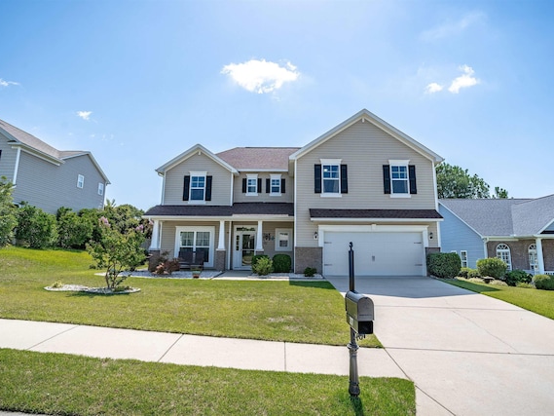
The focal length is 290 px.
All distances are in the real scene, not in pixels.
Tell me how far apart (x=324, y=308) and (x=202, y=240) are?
38.1 ft

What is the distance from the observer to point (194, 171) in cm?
1803

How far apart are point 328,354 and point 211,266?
1335 cm

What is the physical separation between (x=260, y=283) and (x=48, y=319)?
283 inches

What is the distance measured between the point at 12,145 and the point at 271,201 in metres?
17.5

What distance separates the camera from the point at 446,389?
3.76 m

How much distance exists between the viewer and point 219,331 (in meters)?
5.61

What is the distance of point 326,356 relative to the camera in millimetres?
4684

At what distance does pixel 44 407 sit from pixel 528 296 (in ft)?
41.7

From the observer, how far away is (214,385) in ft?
11.8

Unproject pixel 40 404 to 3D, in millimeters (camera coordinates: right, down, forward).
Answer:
(-2478, 2065, 3153)

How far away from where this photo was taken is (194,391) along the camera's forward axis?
346cm

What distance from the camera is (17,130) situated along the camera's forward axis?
22.4 meters

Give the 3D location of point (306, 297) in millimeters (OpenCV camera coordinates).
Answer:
(903, 2749, 8867)

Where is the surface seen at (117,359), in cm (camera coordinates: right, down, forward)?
(-228, 216, 426)

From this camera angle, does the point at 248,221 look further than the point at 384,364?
Yes

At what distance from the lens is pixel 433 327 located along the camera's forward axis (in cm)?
640

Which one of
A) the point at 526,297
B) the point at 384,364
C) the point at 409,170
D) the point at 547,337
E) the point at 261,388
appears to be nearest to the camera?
the point at 261,388

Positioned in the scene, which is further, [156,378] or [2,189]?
[2,189]

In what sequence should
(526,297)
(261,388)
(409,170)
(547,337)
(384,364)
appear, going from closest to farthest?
1. (261,388)
2. (384,364)
3. (547,337)
4. (526,297)
5. (409,170)

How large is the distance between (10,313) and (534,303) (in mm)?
13549

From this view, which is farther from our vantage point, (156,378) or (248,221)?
(248,221)

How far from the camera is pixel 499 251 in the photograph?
803 inches
